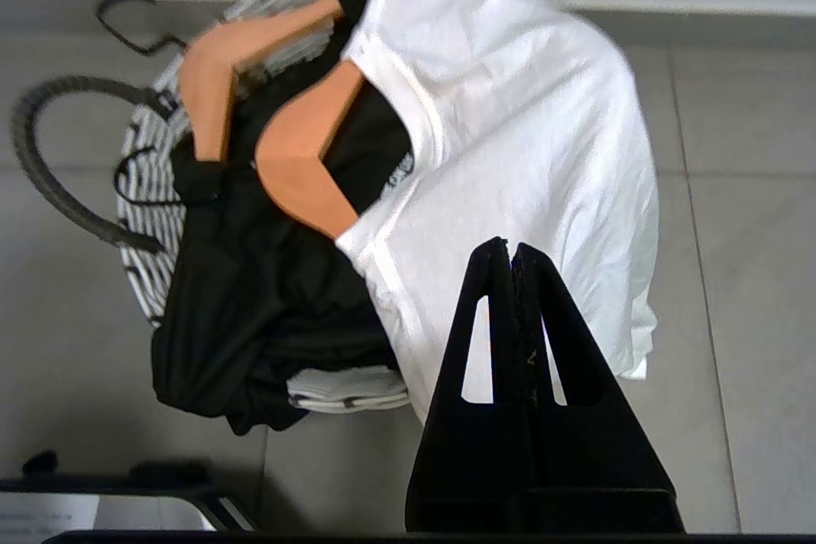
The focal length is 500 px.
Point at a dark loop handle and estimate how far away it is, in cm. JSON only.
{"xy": [46, 92], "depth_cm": 32.5}
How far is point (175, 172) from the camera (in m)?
0.394
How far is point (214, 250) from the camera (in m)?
0.343
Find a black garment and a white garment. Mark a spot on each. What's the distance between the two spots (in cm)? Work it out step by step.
Black garment: at (270, 315), depth ≈ 32.3 cm
White garment: at (498, 72), depth ≈ 35.1 cm
Gap in the image plane ≈ 22.5 cm
Depth gap = 35.1 − 32.3 = 2.8 cm
Total distance = √(gap in the image plane² + depth gap²) = √(22.5² + 2.8²) = 22.7 cm
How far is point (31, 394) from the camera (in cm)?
63.6
